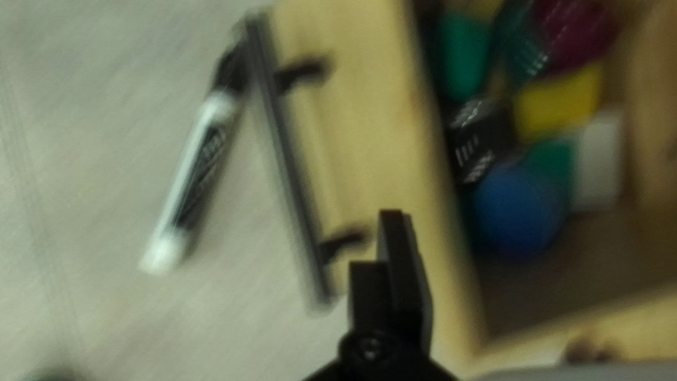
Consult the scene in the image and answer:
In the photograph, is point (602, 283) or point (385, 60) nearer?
point (385, 60)

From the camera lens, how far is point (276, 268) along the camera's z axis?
1.159 ft

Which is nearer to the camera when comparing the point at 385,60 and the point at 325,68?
the point at 385,60

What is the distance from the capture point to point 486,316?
25.0 centimetres

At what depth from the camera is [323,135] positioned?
0.282 metres

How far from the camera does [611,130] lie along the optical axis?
0.357 metres

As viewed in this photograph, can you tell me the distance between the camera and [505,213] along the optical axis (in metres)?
0.313

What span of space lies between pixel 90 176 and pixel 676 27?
0.964 feet

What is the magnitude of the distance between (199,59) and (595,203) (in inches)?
9.09

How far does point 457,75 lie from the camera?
319 mm

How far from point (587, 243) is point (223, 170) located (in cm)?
18.7

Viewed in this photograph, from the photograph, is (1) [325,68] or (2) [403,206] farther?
(1) [325,68]

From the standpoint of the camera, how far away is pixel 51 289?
318mm

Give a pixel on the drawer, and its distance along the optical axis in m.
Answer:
[359,84], 0.232 m

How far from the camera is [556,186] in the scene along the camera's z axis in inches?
13.10

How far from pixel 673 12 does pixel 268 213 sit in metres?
0.222

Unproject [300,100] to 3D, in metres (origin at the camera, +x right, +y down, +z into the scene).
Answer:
(-0.016, -0.039, 0.279)

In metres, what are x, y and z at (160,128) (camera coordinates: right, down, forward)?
(-0.091, -0.031, 0.327)
